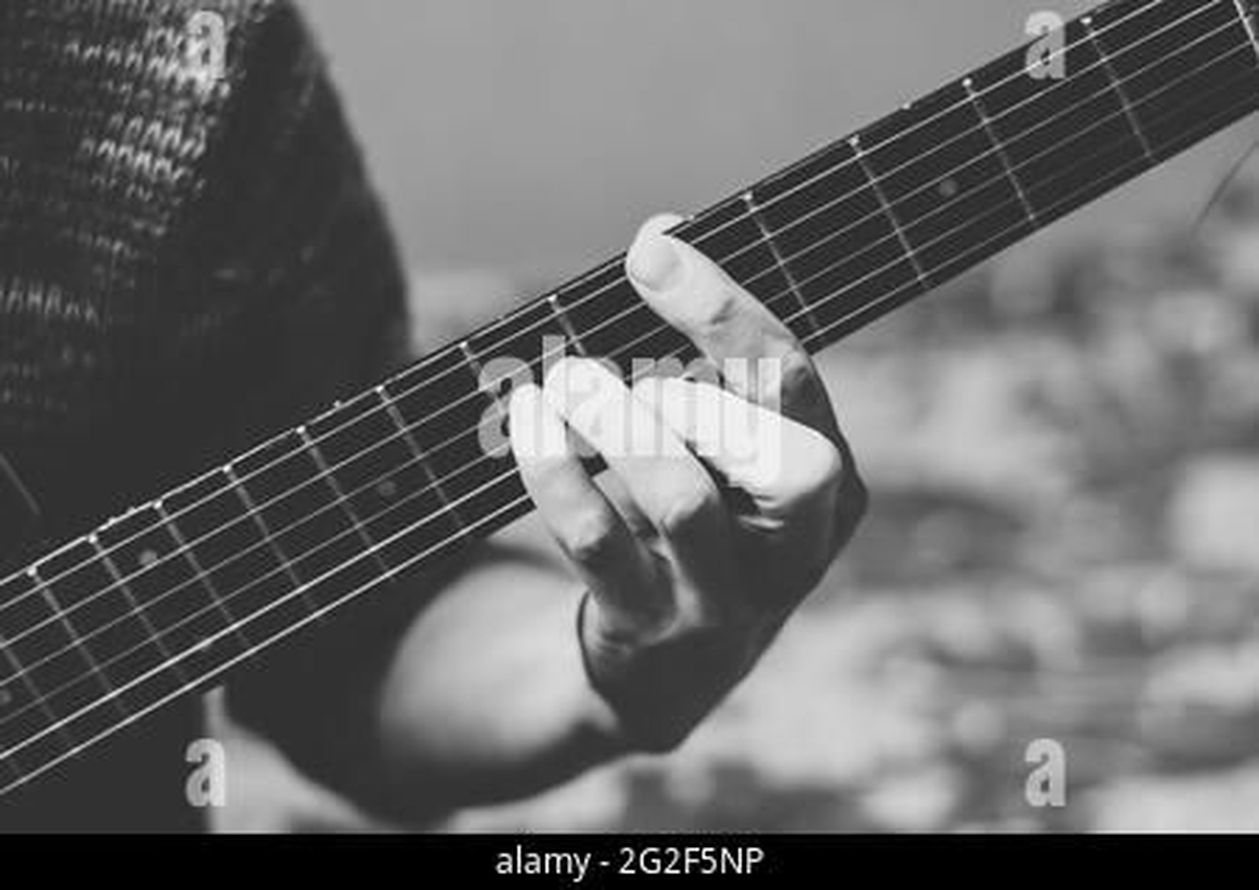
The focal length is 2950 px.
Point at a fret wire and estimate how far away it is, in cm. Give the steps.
Location: (888, 211)
Edge pixels: (851, 138), (927, 289)
Span in the image = √((927 − 851)² + (289 − 138)²) = 169 px
True span ≈ 4.7 cm
Depth = focal length × true span ÷ span in the image = 2950 × 4.7 ÷ 169 = 82.0 cm
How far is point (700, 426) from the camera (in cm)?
81.0
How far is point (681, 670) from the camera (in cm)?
86.4
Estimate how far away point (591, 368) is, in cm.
81.1
